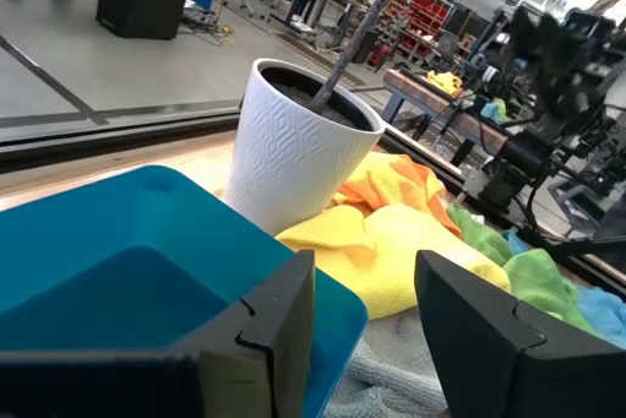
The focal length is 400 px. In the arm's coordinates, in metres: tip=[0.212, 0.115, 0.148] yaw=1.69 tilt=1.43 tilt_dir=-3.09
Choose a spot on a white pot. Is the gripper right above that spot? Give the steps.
White pot: at (294, 148)
Going straight down, the gripper lands: below the picture
Error right in the picture ~ -0.017 m
Error up in the picture ~ 0.217 m
Picture right, in the arm's axes = (cos(yaw), sin(yaw)) = (cos(1.69), sin(1.69)) = (-0.119, 0.993)
Picture up, in the arm's axes = (-sin(yaw), cos(yaw)) = (-0.993, -0.119)
Move = error right * picture right + error up * picture up = -0.017 * (-0.119, 0.993) + 0.217 * (-0.993, -0.119) = (-0.213, -0.043) m
Target = tip + move = (0.212, 0.115) + (-0.213, -0.043) = (-0.001, 0.072) m
Distance to move = sqrt((-0.213)**2 + (-0.043)**2) = 0.217 m
Lined up (within 0.02 m)? 0.217 >= 0.02, so no
